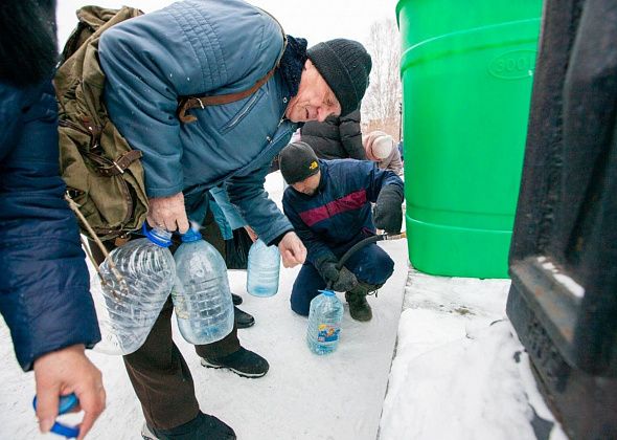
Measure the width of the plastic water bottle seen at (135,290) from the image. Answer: 0.20 m or so.
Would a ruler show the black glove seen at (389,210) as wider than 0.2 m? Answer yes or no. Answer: No.
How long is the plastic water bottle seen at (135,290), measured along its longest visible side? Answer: I'd guess 0.38 m.
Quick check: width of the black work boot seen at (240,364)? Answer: I'd say 0.11 m.
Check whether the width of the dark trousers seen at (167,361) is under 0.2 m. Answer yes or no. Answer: No.
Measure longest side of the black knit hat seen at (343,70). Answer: Around 0.21 m, longest side.
